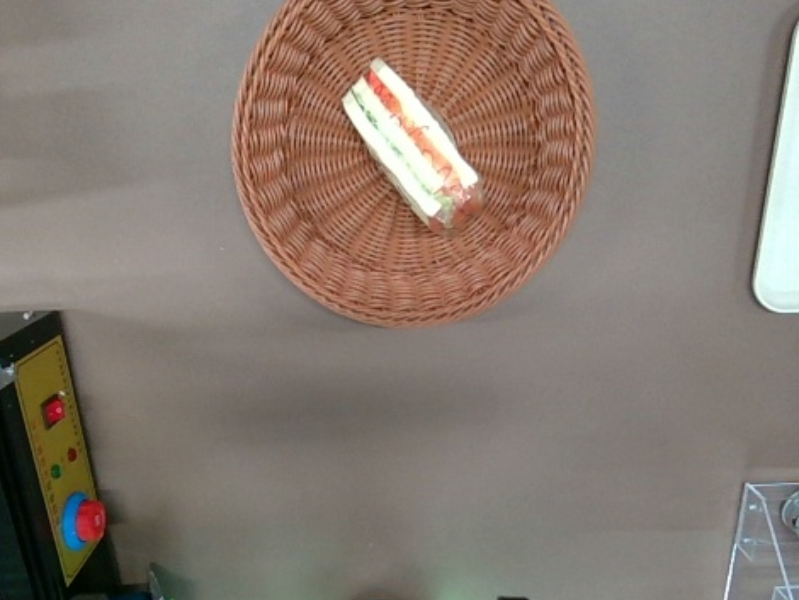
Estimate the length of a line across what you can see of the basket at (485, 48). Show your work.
Actual size ≈ 29.1 cm
Edges: (233, 152), (592, 152)
Size in pixels = 592 − 233 = 359 px
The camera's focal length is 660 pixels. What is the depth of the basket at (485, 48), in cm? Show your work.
Depth = focal length × actual size / size in pixels = 660 × 29.1 / 359 = 53.5 cm
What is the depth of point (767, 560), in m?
0.72
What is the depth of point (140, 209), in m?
0.61
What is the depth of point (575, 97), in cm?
51.3
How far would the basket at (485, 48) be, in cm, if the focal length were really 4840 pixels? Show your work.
Depth = focal length × actual size / size in pixels = 4840 × 29.1 / 359 = 392.3 cm
